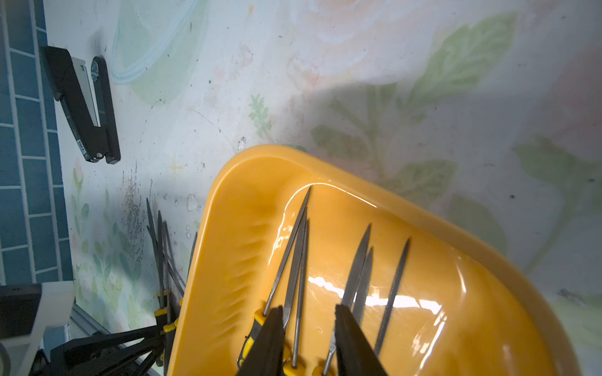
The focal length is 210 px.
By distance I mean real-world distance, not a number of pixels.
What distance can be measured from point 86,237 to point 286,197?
0.501 meters

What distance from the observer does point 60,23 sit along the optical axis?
15.82 inches

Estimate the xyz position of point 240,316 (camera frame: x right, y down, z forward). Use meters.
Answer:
(-0.056, 0.104, 0.192)

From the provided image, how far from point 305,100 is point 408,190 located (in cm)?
9.7

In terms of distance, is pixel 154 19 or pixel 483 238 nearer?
pixel 483 238

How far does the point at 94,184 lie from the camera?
1.252ft

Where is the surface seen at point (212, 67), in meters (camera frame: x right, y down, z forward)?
(-0.090, -0.118, 0.211)

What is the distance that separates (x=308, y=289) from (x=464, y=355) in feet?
0.332

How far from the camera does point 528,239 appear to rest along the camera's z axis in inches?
4.27

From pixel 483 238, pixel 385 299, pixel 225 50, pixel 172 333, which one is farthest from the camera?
pixel 172 333

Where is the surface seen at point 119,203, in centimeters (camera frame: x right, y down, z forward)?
(-29.3, 1.4, 33.8)

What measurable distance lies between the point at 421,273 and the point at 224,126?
7.91 inches

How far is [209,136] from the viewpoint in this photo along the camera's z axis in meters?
0.221

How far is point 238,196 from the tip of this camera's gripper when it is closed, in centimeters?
7.6

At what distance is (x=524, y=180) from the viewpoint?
0.108 metres

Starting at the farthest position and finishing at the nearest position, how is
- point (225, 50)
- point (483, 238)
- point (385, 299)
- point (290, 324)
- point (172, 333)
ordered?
point (172, 333) > point (225, 50) > point (290, 324) > point (385, 299) > point (483, 238)

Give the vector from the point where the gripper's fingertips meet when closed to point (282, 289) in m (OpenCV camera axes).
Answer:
(-0.018, 0.025, 0.085)

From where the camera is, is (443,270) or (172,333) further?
(172,333)

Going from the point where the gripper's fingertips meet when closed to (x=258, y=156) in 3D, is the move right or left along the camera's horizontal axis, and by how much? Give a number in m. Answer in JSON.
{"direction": "left", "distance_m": 0.023}

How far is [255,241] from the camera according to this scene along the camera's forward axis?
170 millimetres

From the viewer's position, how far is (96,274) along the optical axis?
41.4 cm

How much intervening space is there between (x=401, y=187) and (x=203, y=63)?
0.725 feet

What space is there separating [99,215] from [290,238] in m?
0.416

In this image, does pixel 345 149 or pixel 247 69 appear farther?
pixel 247 69

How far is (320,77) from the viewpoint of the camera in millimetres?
157

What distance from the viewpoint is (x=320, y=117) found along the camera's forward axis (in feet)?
0.522

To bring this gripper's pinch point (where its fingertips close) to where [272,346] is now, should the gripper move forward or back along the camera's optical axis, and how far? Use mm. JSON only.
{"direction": "back", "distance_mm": 25}
